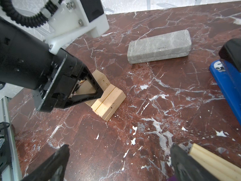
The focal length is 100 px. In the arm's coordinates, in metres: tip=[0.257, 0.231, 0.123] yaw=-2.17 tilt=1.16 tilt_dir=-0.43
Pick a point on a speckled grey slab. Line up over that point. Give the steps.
Speckled grey slab: pixel (159, 46)
Spot straight below the gripper: (140, 162)
Offset right in the picture ≈ 0.092 m
Offset up in the picture ≈ 0.235 m
Picture right, in the arm's axes = (cos(yaw), sin(yaw)) = (cos(-2.17), sin(-2.17)) = (-0.564, -0.826)
Picture up, in the arm's axes = (-sin(yaw), cos(yaw)) = (0.826, -0.564)
Move = offset right × picture right + offset up × picture up = 0.092 × (-0.564, -0.826) + 0.235 × (0.826, -0.564) = (0.142, -0.209) m
Goal = tip + move = (0.257, 0.231) + (0.142, -0.209) = (0.399, 0.022) m
Length of the move = √(0.142² + (-0.209)²) = 0.253 m
Lined up before moving (within 0.02 m)? 0.253 ≥ 0.02, so no
